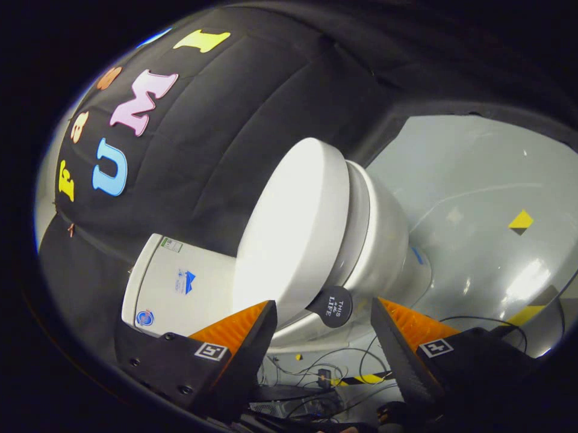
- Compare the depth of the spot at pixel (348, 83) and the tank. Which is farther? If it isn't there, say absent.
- The spot at pixel (348, 83)
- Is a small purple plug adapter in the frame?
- No
